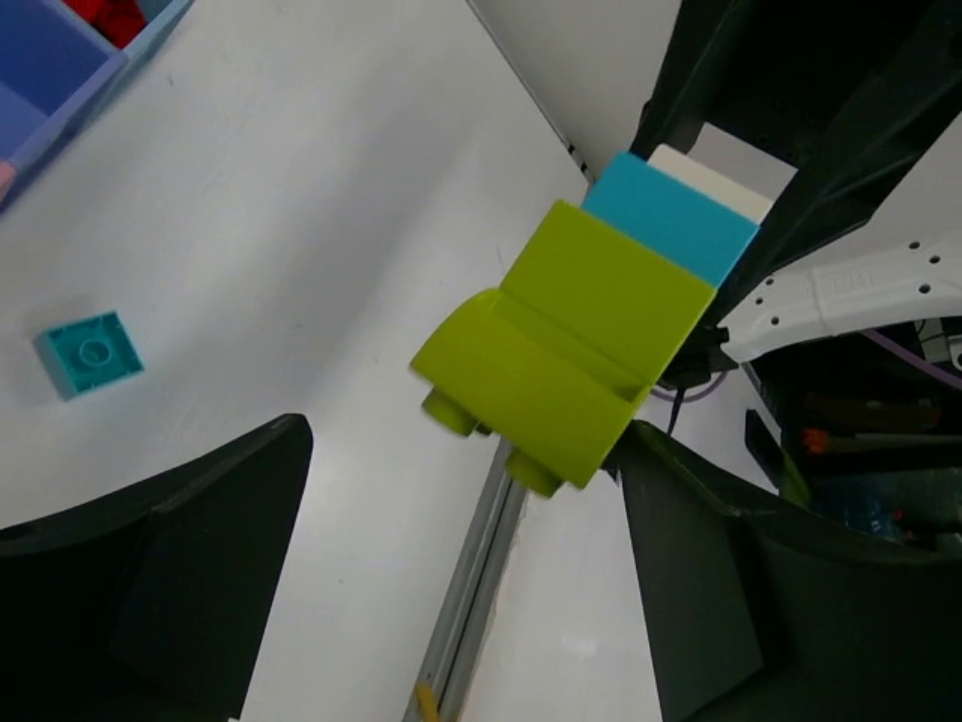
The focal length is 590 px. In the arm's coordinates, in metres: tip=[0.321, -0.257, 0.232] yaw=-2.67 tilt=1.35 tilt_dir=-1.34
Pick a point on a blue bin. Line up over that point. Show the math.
Blue bin: pixel (45, 60)
Spot straight below the gripper: (152, 505)
Error right in the image ≈ -0.096 m
Error up in the image ≈ 0.182 m
Image right, in the arm's axes = (cos(yaw), sin(yaw)) = (cos(-2.67), sin(-2.67)) = (-0.891, -0.454)
Image up, in the arm's axes = (-sin(yaw), cos(yaw)) = (0.454, -0.891)
Move = error right * image right + error up * image up = -0.096 * (-0.891, -0.454) + 0.182 * (0.454, -0.891) = (0.168, -0.119) m
Goal = tip + move = (0.321, -0.257) + (0.168, -0.119) = (0.489, -0.376) m
Length of the move = sqrt(0.168^2 + (-0.119)^2) = 0.206 m
Lined up before moving (within 0.02 m)? 0.206 >= 0.02, so no
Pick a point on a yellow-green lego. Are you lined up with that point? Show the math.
Yellow-green lego: pixel (564, 355)
Spot straight below the gripper: (152, 505)
Error right in the image ≈ -0.031 m, ignoring height (the point only appears right of the landing spot because of the viewpoint)
Error up in the image ≈ -0.003 m
Image right, in the arm's axes = (cos(yaw), sin(yaw)) = (cos(-2.67), sin(-2.67)) = (-0.891, -0.454)
Image up, in the arm's axes = (-sin(yaw), cos(yaw)) = (0.454, -0.891)
Move = error right * image right + error up * image up = -0.031 * (-0.891, -0.454) + (-0.003) * (0.454, -0.891) = (0.026, 0.017) m
Goal = tip + move = (0.321, -0.257) + (0.026, 0.017) = (0.347, -0.240) m
Length of the move = sqrt(0.026^2 + 0.017^2) = 0.031 m
Lined up (within 0.02 m)? 0.031 >= 0.02, so no
